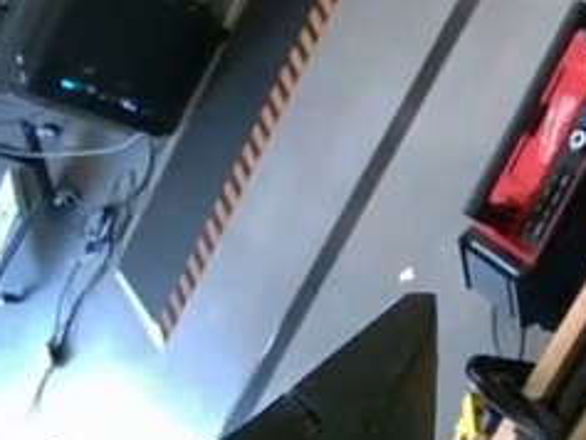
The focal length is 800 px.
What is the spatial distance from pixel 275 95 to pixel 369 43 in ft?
1.417

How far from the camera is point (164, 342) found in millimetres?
2756

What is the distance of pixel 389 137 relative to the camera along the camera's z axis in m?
2.092

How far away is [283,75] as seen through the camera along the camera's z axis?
2.595 meters

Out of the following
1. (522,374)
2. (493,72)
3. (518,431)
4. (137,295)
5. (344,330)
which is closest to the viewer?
(518,431)

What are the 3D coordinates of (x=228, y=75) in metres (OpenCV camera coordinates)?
(-0.210, -0.506, 2.879)

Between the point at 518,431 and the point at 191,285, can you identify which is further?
the point at 191,285

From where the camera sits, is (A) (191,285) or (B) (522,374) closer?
(B) (522,374)

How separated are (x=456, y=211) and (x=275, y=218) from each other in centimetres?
72.3

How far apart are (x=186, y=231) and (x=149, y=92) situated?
542mm

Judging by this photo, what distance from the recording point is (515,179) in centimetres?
114.3

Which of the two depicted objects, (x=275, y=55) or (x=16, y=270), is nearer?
(x=275, y=55)

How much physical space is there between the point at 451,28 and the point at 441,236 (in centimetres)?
55.0

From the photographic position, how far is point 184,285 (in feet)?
9.006

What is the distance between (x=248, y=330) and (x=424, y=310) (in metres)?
2.322

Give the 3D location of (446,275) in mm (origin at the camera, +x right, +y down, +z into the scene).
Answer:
(350, 127, 1803)

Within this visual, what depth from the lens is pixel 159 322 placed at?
281.6 centimetres

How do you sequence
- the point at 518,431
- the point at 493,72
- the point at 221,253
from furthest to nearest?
the point at 221,253
the point at 493,72
the point at 518,431

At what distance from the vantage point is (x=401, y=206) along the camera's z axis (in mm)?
1982

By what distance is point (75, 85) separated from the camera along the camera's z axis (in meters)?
2.899

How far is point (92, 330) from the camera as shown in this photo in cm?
320.4

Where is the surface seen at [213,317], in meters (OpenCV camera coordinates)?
(-0.226, 0.296, 2.562)

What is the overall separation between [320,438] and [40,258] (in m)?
3.861
